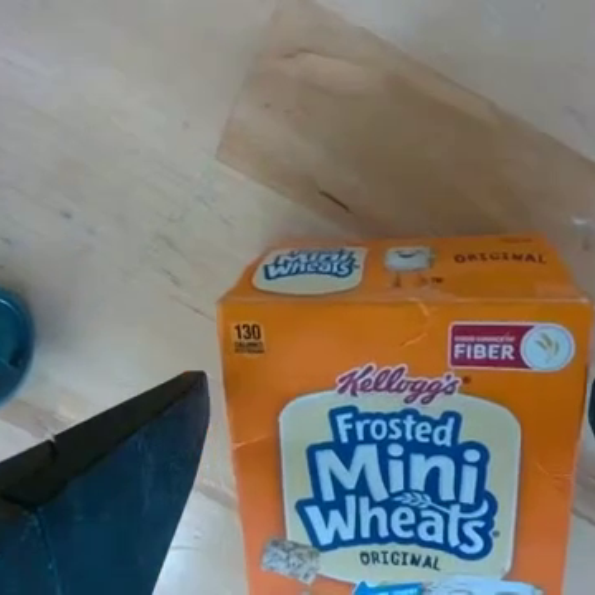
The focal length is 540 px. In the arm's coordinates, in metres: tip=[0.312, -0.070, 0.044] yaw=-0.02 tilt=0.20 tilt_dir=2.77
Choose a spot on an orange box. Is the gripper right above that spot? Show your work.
Orange box: pixel (405, 341)
Where the gripper would land: (403, 395)
Error right in the picture ~ 0.001 m
Error up in the picture ~ 0.013 m
Picture right, in the arm's axes = (cos(yaw), sin(yaw)) = (cos(-0.02), sin(-0.02)) = (1.000, -0.020)
Picture up, in the arm's axes = (-sin(yaw), cos(yaw)) = (0.020, 1.000)
Move = error right * picture right + error up * picture up = 0.001 * (1.000, -0.020) + 0.013 * (0.020, 1.000) = (0.001, 0.013) m
Target = tip + move = (0.312, -0.070) + (0.001, 0.013) = (0.313, -0.057) m
Length of the move = sqrt(0.001**2 + 0.013**2) = 0.013 m
Lined up (within 0.02 m)? 0.013 < 0.02, so yes
